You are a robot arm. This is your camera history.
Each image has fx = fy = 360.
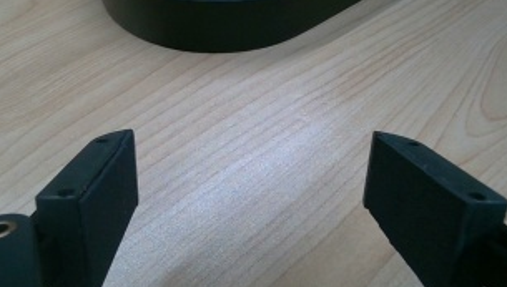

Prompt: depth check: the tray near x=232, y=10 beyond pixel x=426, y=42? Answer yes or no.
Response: No

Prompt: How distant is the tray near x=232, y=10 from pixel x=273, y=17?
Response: 2.2 cm

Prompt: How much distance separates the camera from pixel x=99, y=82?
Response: 17.0 cm

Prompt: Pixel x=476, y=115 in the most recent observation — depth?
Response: 17.1 cm

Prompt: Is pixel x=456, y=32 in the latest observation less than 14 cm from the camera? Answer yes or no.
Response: No

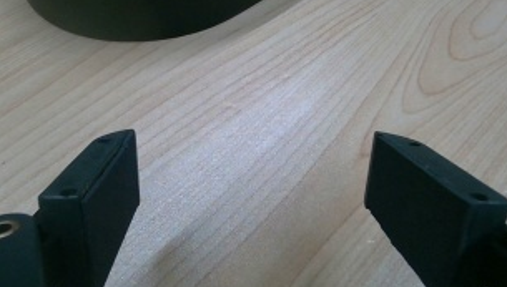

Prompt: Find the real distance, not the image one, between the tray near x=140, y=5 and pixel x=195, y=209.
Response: 9.4 cm

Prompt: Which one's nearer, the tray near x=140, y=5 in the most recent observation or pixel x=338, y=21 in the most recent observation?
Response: The tray near x=140, y=5 in the most recent observation

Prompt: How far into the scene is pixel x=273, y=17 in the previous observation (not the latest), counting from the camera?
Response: 17.8 cm

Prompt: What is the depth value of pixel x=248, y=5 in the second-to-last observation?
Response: 16.8 cm

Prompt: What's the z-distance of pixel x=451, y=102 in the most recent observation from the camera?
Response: 16.1 cm

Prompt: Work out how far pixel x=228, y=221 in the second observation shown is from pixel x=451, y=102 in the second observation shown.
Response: 10.9 cm

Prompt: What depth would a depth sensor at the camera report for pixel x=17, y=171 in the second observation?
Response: 12.8 cm

